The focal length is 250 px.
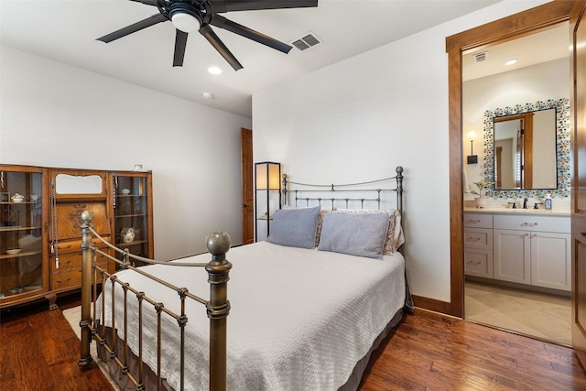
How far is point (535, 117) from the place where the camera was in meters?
3.11

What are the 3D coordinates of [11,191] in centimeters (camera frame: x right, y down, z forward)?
(-271, -4, 243)

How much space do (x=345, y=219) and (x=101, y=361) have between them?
2178 millimetres

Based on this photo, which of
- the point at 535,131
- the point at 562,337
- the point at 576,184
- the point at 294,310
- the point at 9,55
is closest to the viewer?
the point at 294,310

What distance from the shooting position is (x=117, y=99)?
3.40 metres

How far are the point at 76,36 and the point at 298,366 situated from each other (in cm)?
339

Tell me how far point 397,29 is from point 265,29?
1265 millimetres

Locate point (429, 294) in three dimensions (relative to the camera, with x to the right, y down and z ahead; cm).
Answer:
(131, 95, 242)

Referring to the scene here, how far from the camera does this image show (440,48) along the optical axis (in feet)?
7.72

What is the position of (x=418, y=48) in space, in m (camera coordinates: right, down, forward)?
(1.23, -1.43, 2.47)

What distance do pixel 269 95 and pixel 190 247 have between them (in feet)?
9.02

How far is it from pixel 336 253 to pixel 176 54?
217cm

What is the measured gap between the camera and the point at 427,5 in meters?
2.12

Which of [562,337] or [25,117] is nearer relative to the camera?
[562,337]

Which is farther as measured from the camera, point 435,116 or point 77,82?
point 77,82

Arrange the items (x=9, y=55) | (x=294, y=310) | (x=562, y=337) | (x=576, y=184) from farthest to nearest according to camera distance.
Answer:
(x=9, y=55) → (x=562, y=337) → (x=576, y=184) → (x=294, y=310)

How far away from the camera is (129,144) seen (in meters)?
3.51

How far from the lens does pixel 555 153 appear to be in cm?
300

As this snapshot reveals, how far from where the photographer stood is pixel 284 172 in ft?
11.7

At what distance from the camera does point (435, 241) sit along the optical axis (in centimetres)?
238

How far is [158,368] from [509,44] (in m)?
4.01

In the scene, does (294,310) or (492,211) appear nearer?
(294,310)

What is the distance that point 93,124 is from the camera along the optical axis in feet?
10.5
